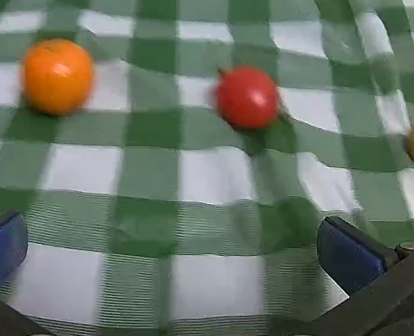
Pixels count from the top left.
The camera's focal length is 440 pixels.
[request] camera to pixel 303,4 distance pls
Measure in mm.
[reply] 276 mm
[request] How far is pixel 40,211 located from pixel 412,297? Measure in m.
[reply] 0.136 m
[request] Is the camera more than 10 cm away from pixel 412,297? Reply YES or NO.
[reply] NO
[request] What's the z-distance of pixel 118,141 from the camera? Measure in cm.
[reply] 19.5 cm
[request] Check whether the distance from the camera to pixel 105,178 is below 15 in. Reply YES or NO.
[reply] YES
